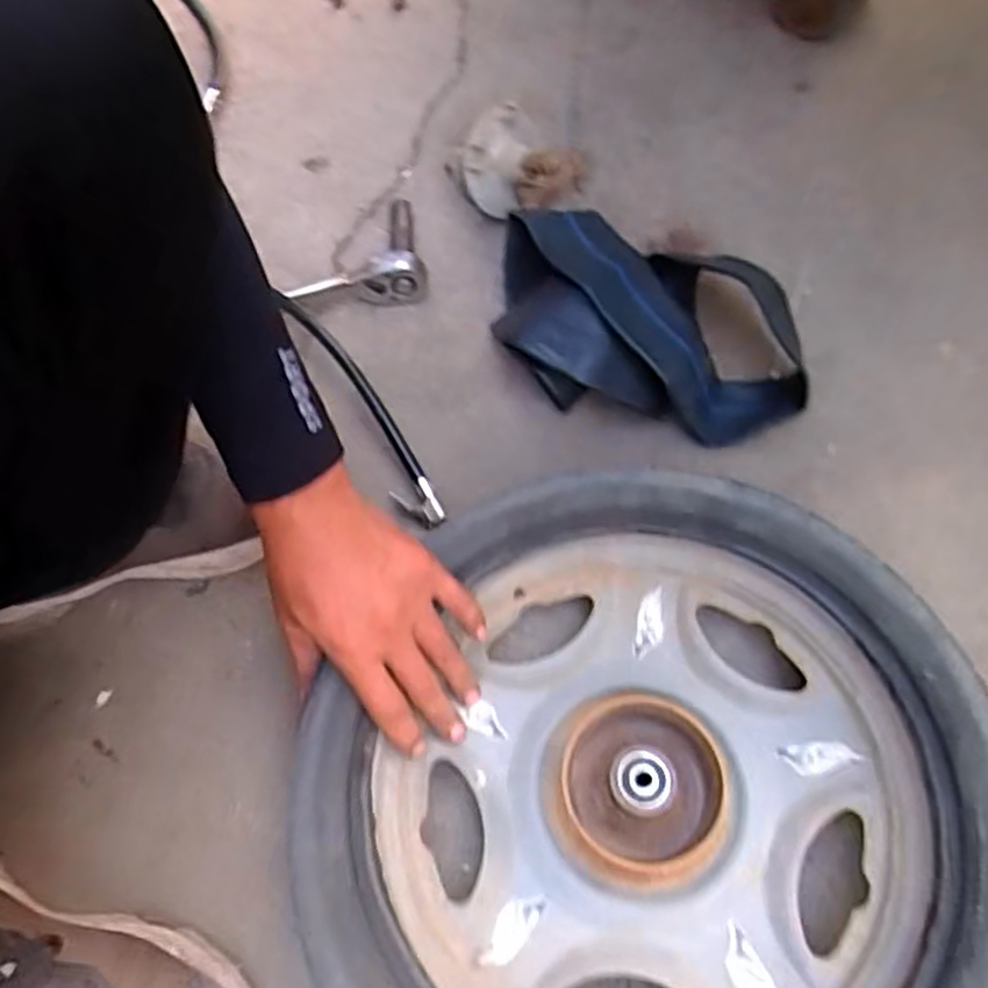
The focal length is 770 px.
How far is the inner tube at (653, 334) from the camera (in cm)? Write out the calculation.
Endpoints: (504, 297), (806, 372)
Real span ≈ 23.5 cm
Span in pixels = √((806 − 504)² + (372 − 297)²) = 311 px
Depth = focal length × real span / span in pixels = 770 × 23.5 / 311 = 58.2 cm
